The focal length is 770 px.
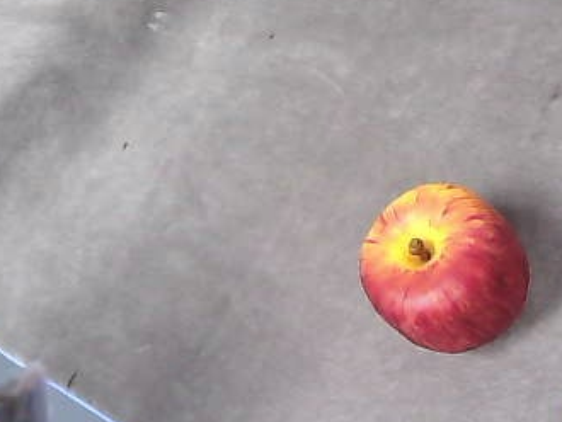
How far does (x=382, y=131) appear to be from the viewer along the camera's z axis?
43.3 cm

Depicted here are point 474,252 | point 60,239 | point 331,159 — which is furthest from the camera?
point 60,239

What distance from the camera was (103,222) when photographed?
0.504 meters

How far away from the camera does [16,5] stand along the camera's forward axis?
0.654 m

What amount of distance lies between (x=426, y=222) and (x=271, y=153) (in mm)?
158

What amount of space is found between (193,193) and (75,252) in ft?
0.297

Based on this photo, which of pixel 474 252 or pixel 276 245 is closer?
pixel 474 252

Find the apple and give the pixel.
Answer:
[445, 266]

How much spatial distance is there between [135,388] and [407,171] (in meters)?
0.197

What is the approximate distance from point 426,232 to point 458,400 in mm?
86

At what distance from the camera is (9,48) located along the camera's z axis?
2.076 feet

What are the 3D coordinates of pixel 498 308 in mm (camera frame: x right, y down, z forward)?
(91, 41, 315)

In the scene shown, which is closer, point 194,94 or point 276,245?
point 276,245

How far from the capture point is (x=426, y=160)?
0.413 metres

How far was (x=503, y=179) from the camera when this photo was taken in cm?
38.8

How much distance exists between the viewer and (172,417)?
1.370ft

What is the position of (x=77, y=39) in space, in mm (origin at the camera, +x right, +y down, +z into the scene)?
(-154, -129, 598)

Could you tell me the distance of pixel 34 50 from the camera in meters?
0.617
